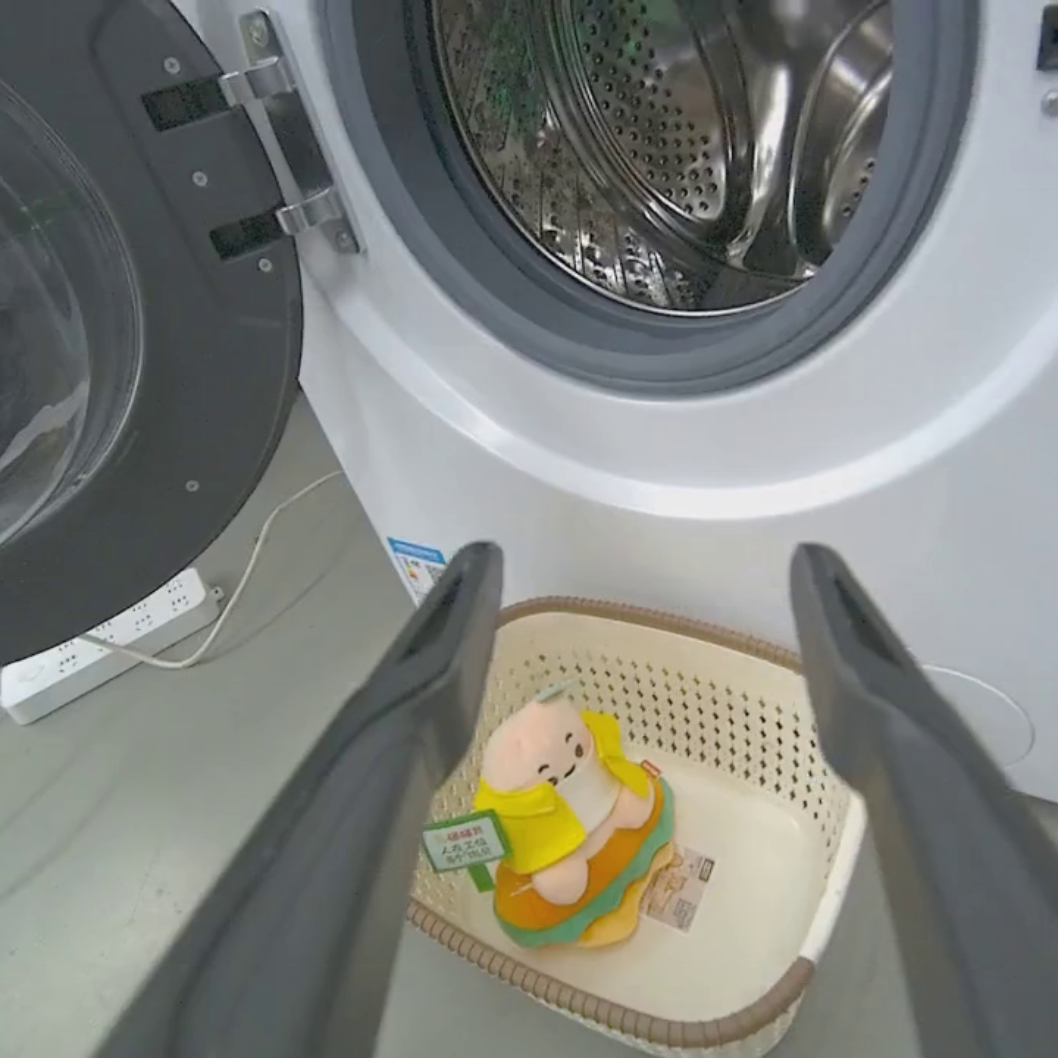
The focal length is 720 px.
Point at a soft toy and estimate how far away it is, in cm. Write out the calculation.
Location: (579, 803)
Endpoints: (573, 706), (573, 942)
Size in the image = 942 − 706 = 236 px
Physical size ≈ 15.1 cm
Distance from the camera = focal length × physical size ÷ size in the image = 720 × 15.1 ÷ 236 = 46.1 cm
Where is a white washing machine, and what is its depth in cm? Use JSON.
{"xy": [90, 178], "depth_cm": 36.8}
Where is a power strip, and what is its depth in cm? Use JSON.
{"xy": [50, 678], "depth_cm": 79.5}
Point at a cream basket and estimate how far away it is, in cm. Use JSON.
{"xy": [691, 994], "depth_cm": 45.6}
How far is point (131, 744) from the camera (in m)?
0.732
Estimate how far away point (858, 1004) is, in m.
0.441
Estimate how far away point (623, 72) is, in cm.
66.3
